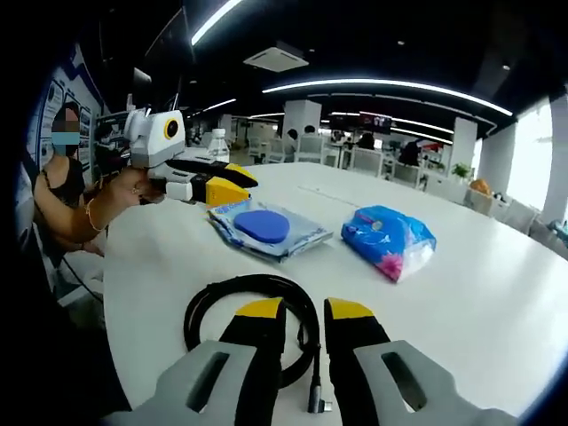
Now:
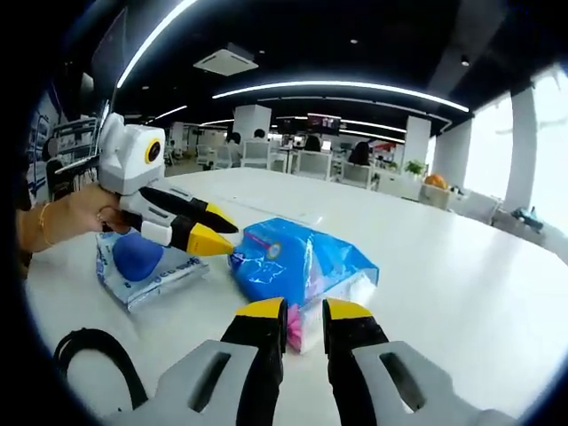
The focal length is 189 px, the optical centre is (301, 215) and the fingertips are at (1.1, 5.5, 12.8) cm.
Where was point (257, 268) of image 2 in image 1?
[368, 235]
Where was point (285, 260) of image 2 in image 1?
[387, 230]
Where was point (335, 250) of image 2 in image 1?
[414, 226]
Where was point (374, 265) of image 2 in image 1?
[434, 237]
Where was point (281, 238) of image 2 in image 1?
[382, 217]
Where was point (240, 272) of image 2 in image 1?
[355, 237]
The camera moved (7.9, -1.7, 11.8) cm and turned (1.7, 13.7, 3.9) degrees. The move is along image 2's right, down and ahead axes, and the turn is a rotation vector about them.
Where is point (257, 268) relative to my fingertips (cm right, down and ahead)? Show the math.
In image 1: (368, 235)
Lens distortion: too large to triangulate
Estimated depth ≈ 17.1 cm
Right of the camera ≈ -4.2 cm
Down from the camera ≈ 5.0 cm
From the fingertips = (right, down, depth) - fingertips = (-4.2, 5.0, 17.1) - (1.1, 5.5, 12.8) = (-5.3, -0.5, 4.3) cm
Between the fingers? no
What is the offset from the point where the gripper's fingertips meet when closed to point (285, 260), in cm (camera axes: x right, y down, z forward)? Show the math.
In image 1: (387, 230)
Lens distortion: too large to triangulate
Estimated depth ≈ 16.3 cm
Right of the camera = (x - centre x) × depth / focal length = (285 - 301) × 16.3 / 189 = -1.4 cm
Down from the camera = (y - centre y) × depth / focal length = (260 - 215) × 16.3 / 189 = 3.9 cm
From the fingertips = (right, down, depth) - fingertips = (-1.4, 3.9, 16.3) - (1.1, 5.5, 12.8) = (-2.5, -1.6, 3.5) cm
Between the fingers? no
